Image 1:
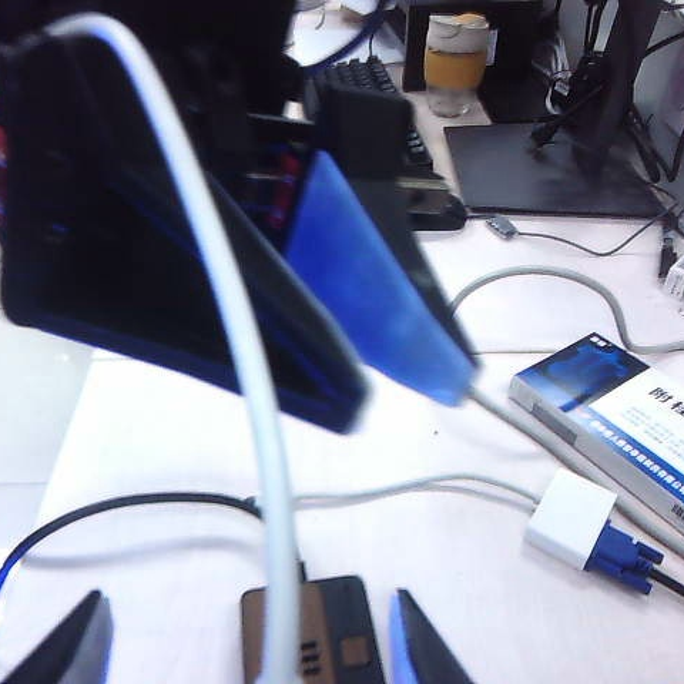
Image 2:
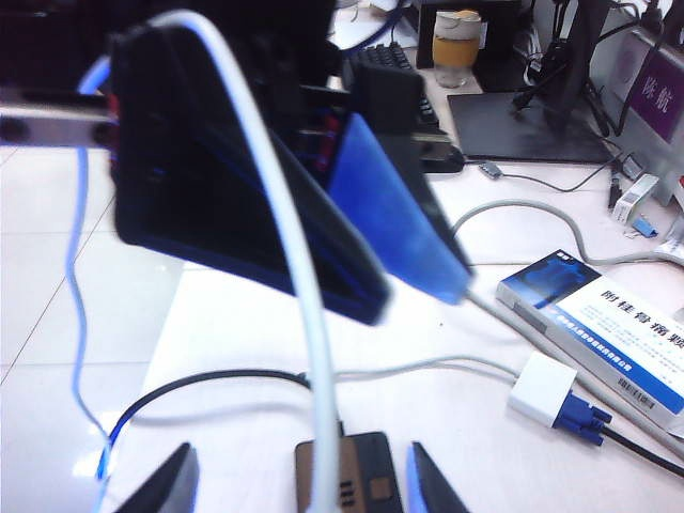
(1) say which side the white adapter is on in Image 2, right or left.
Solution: right
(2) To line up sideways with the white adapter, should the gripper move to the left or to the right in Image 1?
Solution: right
